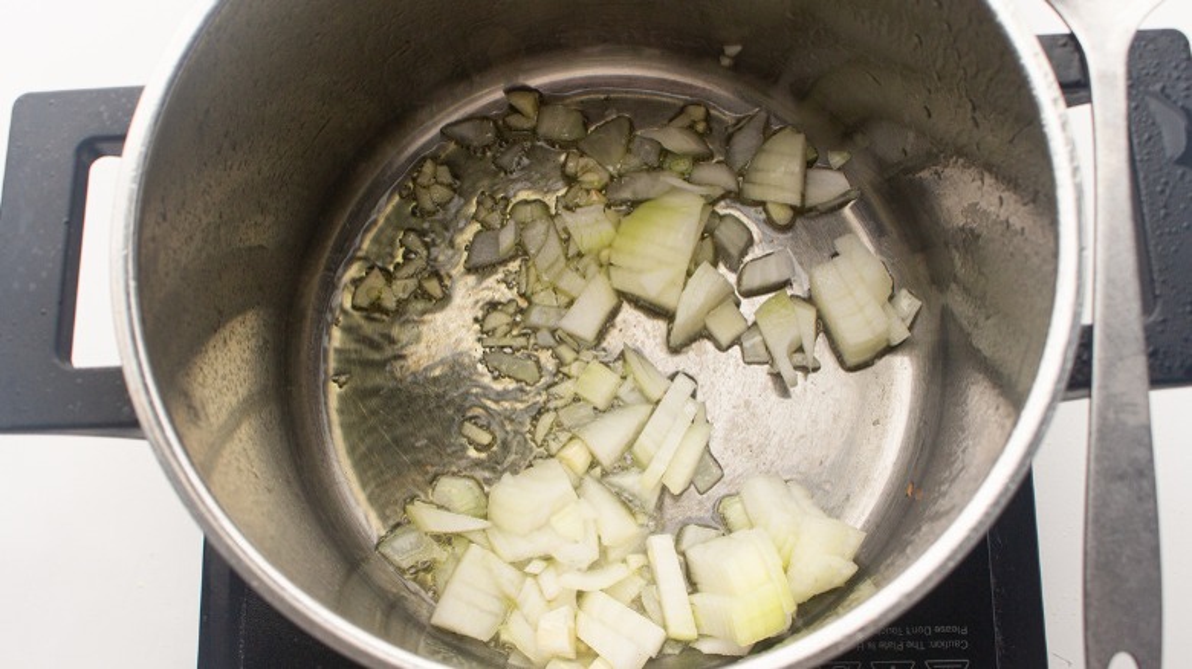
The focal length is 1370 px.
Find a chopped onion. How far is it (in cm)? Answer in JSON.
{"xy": [657, 248], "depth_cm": 29.8}
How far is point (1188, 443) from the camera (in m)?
0.298
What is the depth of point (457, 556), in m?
0.288
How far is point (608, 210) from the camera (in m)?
0.309
